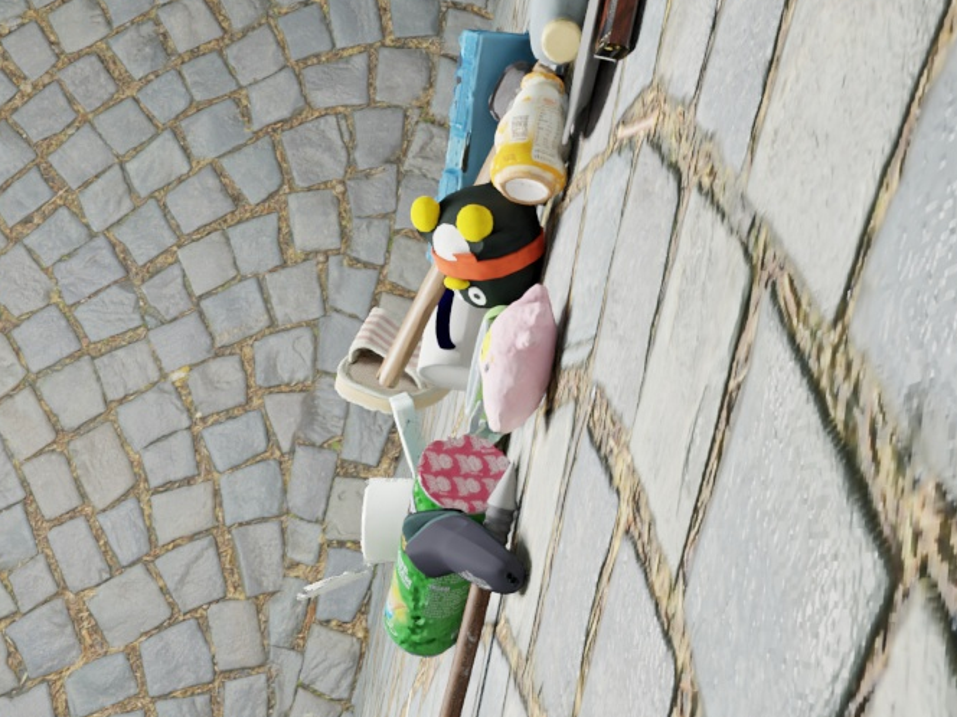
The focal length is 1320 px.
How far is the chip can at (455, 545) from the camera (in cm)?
105.3
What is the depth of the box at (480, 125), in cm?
129.3
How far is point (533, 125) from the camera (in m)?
1.042
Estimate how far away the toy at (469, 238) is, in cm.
111.5
